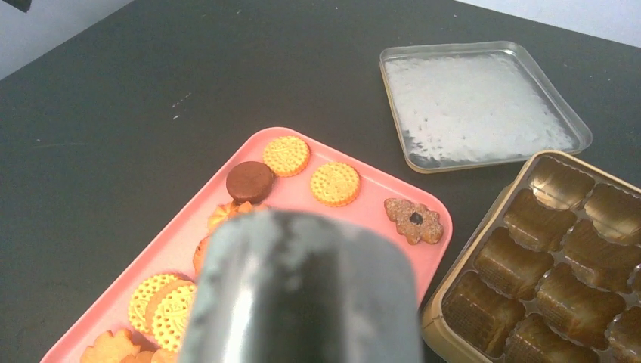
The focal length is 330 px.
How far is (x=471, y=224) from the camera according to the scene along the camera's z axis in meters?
0.293

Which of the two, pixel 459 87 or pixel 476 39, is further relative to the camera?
pixel 476 39

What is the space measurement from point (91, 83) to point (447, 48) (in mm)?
476

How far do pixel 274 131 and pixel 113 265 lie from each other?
0.198 metres

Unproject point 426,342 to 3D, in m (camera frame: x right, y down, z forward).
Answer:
(0.081, 0.118, 0.240)

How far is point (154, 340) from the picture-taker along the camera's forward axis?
0.247 meters

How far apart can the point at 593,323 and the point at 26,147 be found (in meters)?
0.567

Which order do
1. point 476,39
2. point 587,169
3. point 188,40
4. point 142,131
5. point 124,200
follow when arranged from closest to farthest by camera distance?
point 587,169, point 124,200, point 142,131, point 476,39, point 188,40

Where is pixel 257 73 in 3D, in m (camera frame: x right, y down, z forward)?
(-0.078, -0.142, 0.426)

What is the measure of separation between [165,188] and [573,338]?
1.185 ft

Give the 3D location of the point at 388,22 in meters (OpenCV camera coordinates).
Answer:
(0.104, -0.233, 0.473)

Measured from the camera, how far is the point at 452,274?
0.217 metres

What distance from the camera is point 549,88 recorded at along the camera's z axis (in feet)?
1.204

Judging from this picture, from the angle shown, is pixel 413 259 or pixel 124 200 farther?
pixel 124 200

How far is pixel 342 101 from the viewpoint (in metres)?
0.388

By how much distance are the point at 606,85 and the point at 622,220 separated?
0.220 meters

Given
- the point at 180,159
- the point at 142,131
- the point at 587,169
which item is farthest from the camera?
the point at 142,131

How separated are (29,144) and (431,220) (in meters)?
0.456

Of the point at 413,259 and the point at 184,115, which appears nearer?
the point at 413,259

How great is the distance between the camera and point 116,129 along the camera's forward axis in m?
0.385

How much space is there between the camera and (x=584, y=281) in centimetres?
22.1

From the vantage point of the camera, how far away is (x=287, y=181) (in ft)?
1.072

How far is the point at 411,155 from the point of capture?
33.4cm
